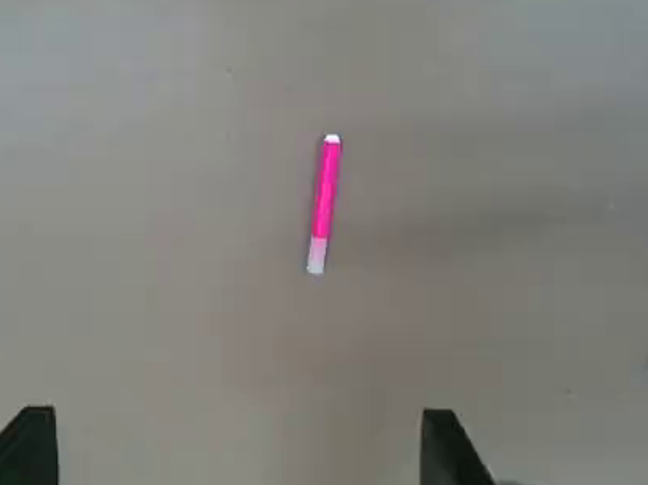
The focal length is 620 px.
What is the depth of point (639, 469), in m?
0.65
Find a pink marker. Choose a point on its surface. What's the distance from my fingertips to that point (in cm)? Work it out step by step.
Where the fingertips would meet: pixel (243, 418), depth: about 15.6 cm
Pink marker: pixel (331, 144), depth: about 56.6 cm
Forward = object depth - fingertip depth = 56.6 - 15.6 = 41.0 cm
Right of the fingertips: about 5.9 cm
Down from the fingertips: about -11.8 cm
Straight-line distance = sqrt(forward^2 + right^2 + down^2) = sqrt(41.0^2 + 5.9^2 + (-11.8)^2) = 43.1 cm
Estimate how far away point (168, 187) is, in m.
0.58
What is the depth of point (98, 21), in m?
0.55
